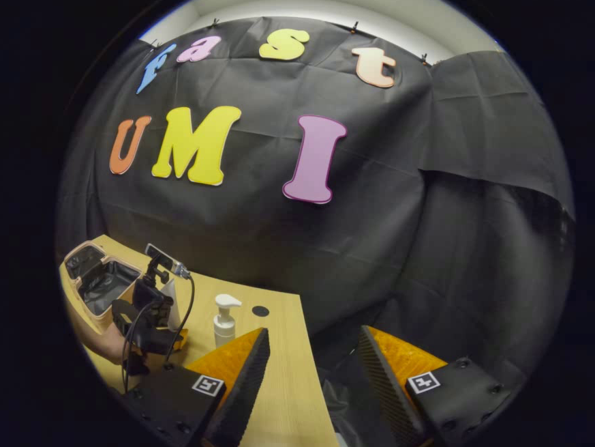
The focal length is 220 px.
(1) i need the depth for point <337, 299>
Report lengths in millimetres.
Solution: 843
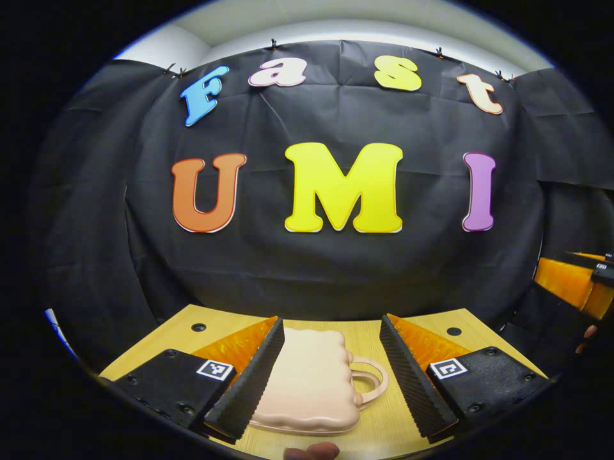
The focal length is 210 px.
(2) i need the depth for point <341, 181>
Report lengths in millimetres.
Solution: 505
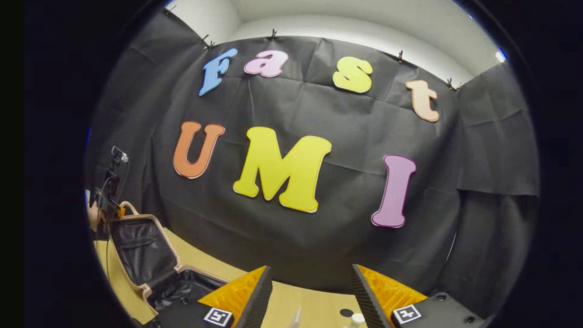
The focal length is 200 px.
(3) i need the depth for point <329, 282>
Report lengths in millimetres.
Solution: 717
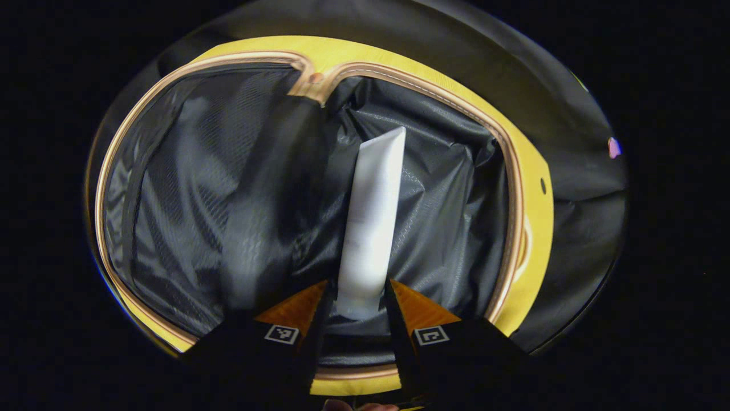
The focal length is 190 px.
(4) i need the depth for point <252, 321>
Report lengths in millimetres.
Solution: 61
